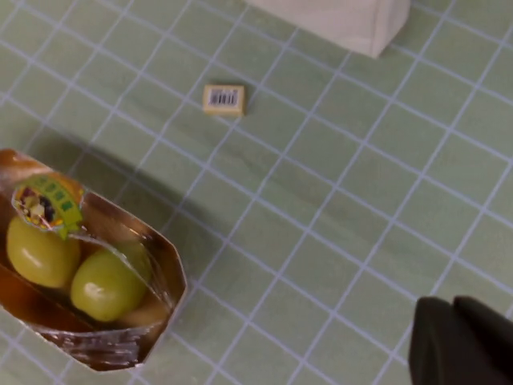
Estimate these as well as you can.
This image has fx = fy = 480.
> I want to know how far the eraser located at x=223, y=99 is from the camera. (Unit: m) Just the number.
0.390
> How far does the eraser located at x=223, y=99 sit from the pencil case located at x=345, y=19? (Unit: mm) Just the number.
112
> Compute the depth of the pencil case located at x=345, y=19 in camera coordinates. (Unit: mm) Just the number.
334
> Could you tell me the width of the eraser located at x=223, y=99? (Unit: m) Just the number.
0.034
